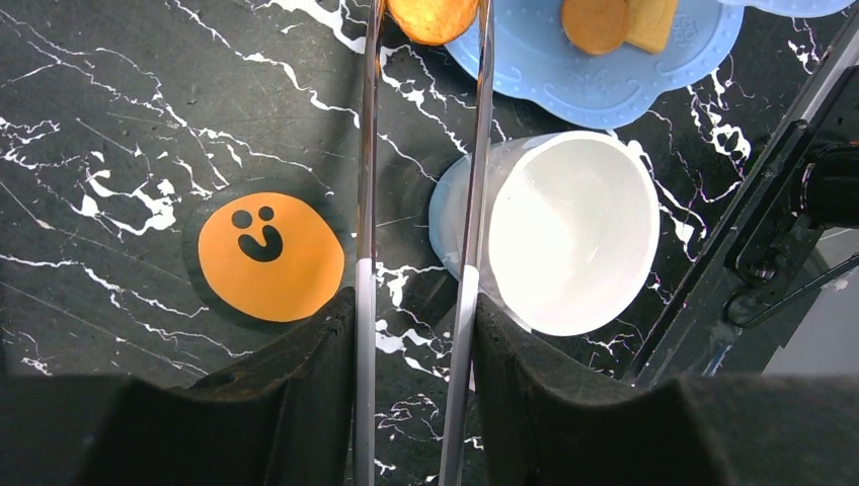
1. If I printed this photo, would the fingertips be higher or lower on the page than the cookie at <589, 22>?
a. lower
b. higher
a
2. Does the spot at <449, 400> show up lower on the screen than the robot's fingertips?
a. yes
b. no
a
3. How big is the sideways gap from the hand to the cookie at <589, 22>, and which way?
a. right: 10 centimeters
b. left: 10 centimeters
a
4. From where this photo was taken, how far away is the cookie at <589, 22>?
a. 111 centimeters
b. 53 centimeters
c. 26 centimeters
c
